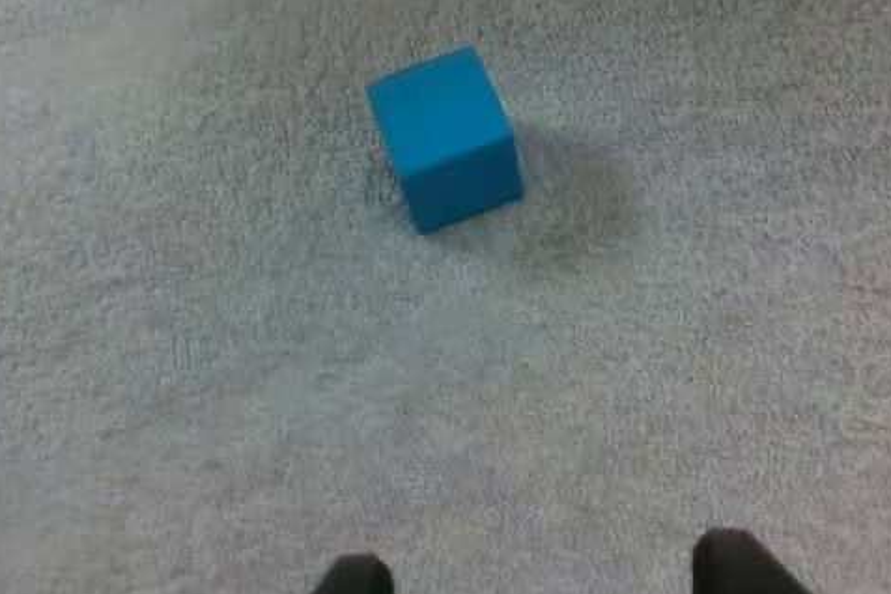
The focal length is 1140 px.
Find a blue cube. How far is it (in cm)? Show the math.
Pixel: (439, 113)
Endpoints: (421, 65), (476, 212)
Size in pixels = sqrt((476 - 421)**2 + (212 - 65)**2) = 157 px
Actual size ~ 5.0 cm
Distance from the camera = focal length * actual size / size in pixels = 1140 * 5.0 / 157 = 36.3 cm
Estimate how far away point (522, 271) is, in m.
0.36
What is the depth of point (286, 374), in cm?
36.1
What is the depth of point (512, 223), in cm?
37.3
